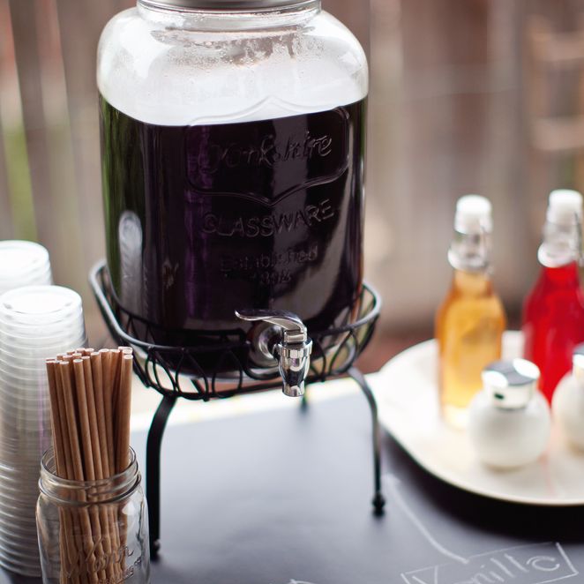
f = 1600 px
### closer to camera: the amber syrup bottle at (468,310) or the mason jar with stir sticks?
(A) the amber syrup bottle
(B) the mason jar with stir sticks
(B) the mason jar with stir sticks

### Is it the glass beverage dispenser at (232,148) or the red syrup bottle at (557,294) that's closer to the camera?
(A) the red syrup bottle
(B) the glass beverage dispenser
(B) the glass beverage dispenser

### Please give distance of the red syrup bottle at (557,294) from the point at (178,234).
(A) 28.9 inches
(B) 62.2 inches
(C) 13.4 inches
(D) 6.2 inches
(C) 13.4 inches

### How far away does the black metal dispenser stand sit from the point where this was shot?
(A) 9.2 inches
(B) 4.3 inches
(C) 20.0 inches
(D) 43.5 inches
(D) 43.5 inches

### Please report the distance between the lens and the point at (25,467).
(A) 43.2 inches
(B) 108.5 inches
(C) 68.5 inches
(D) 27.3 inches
(A) 43.2 inches

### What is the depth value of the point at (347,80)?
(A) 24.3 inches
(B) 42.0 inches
(B) 42.0 inches

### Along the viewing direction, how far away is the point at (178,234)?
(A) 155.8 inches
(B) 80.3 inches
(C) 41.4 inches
(C) 41.4 inches

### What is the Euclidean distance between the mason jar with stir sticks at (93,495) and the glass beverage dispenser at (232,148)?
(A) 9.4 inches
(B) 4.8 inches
(A) 9.4 inches

